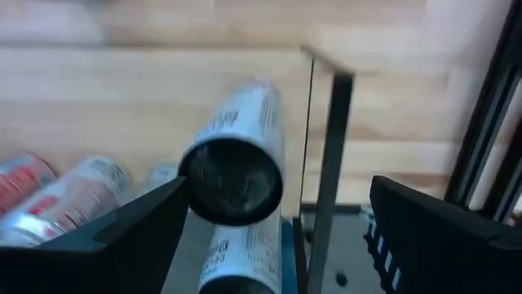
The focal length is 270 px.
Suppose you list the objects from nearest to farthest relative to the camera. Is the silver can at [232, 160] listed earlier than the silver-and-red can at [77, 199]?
yes
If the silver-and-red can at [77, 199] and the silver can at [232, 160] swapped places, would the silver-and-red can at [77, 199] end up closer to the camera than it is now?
yes
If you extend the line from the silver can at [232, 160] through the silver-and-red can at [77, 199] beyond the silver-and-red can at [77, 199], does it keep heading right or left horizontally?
left
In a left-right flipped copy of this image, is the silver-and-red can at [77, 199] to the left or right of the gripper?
right
